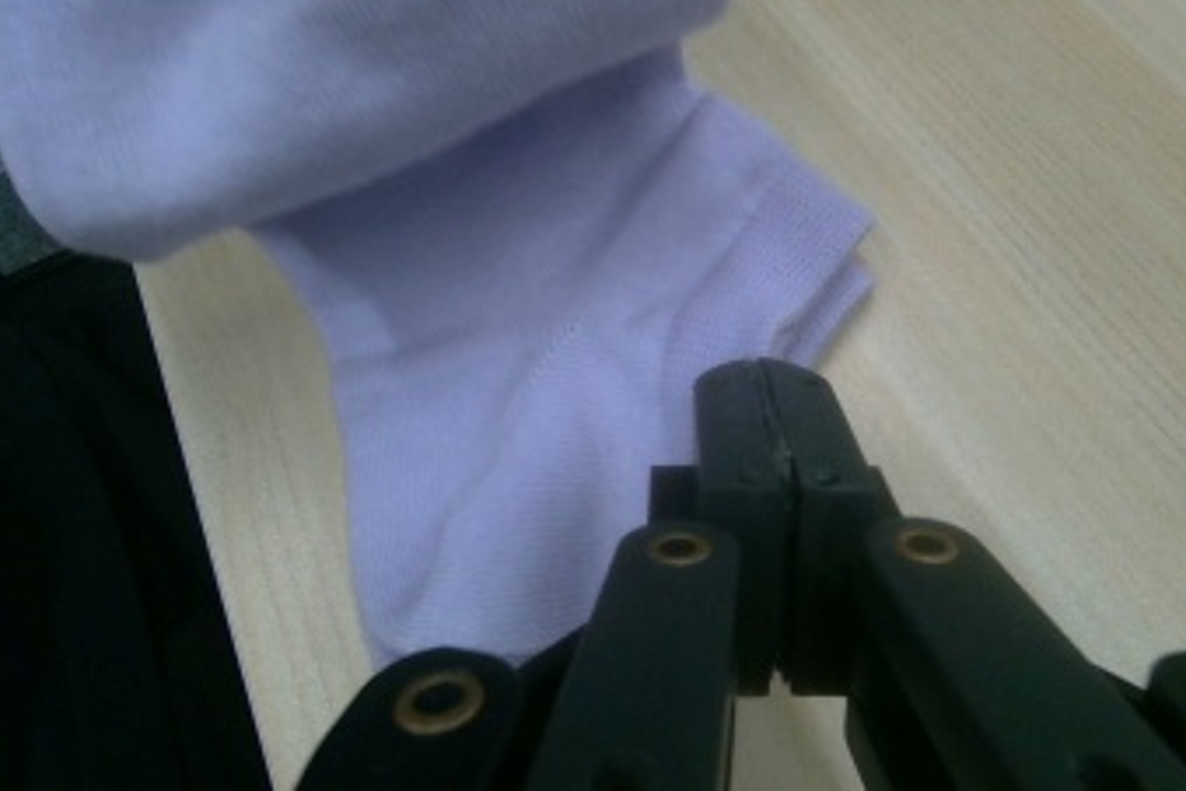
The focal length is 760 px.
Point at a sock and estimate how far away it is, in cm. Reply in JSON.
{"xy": [606, 253], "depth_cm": 13.7}
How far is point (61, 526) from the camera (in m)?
0.221
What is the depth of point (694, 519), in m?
0.078
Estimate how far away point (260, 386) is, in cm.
13.5
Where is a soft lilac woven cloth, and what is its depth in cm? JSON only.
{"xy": [547, 236], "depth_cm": 13.8}
